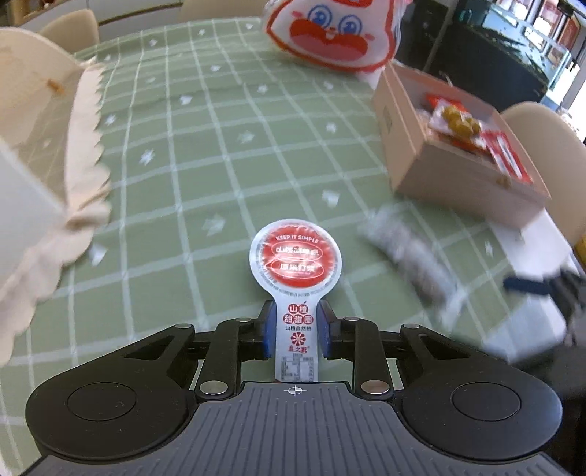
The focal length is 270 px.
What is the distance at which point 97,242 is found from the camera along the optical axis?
177 mm

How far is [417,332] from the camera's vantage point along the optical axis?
8.4 centimetres

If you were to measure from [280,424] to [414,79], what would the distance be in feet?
1.314

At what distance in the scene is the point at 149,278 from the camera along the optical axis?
0.171 m

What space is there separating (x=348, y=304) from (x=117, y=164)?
248 mm

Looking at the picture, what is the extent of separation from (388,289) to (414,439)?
16.1cm

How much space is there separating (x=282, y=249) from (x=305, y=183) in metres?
0.098

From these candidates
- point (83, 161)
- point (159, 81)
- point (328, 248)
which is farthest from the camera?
point (159, 81)

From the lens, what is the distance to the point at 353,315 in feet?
0.593

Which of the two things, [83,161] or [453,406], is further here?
[83,161]

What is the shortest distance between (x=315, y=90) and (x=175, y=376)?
1.204 feet

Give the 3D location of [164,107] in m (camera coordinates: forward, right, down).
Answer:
(0.275, -0.158, -0.163)

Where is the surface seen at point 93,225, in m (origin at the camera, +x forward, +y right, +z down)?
(0.183, -0.169, -0.014)

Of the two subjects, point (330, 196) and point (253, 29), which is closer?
point (330, 196)

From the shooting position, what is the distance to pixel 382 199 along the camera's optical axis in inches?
9.52

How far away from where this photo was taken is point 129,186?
209mm

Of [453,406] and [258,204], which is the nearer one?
[453,406]

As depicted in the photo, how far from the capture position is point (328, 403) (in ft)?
0.184

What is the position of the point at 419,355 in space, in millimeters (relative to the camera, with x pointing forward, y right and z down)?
(70, 38, 34)

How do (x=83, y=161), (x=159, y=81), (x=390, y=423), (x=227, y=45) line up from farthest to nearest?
1. (x=227, y=45)
2. (x=159, y=81)
3. (x=83, y=161)
4. (x=390, y=423)

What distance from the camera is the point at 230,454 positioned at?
0.039 meters

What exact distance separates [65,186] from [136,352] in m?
0.229

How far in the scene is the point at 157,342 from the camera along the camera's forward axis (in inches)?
3.01
